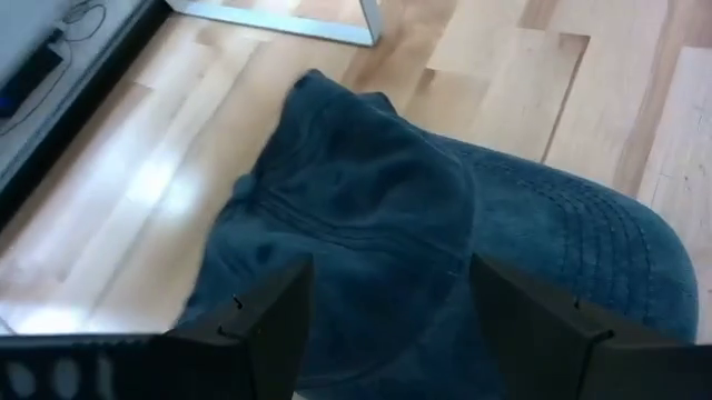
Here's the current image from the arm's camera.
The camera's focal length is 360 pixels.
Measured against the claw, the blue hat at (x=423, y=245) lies right.
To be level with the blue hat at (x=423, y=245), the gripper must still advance 0.027 m.
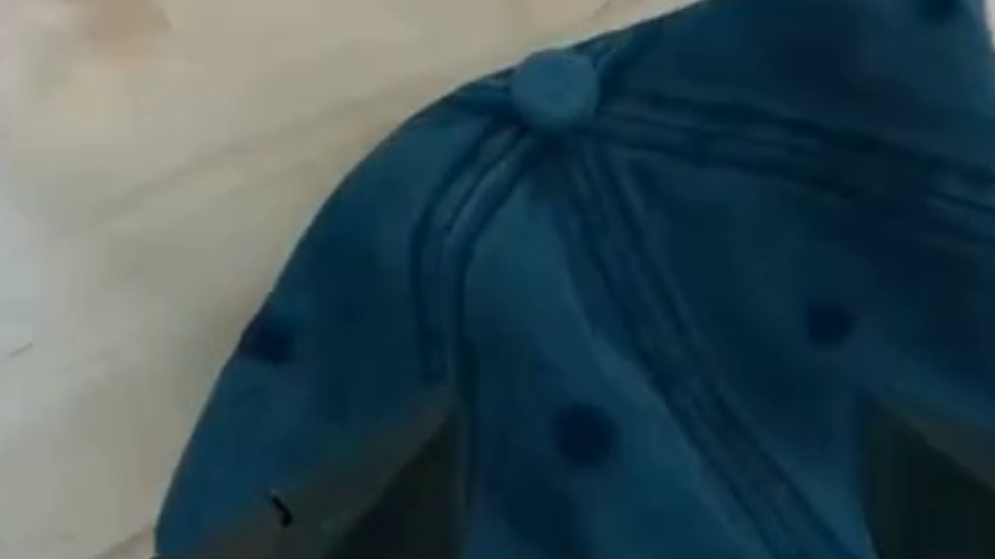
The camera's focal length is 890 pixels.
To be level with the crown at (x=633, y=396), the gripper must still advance 0.053 m.
